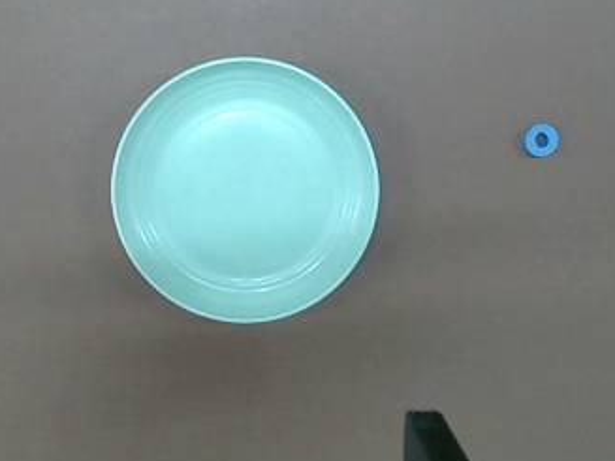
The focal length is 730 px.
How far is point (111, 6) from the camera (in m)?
0.552
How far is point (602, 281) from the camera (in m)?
0.565
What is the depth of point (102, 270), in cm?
57.0
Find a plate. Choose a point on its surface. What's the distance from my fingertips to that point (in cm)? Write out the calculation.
Where the fingertips would meet: at (191, 427), depth ≈ 16.4 cm
Plate: at (245, 166), depth ≈ 55.8 cm
Forward = object depth - fingertip depth = 55.8 - 16.4 = 39.4 cm
Right of the fingertips ≈ 1.7 cm
Down from the fingertips ≈ -5.1 cm
Total distance = sqrt(forward^2 + right^2 + down^2) = sqrt(39.4^2 + 1.7^2 + (-5.1)^2) = 39.8 cm
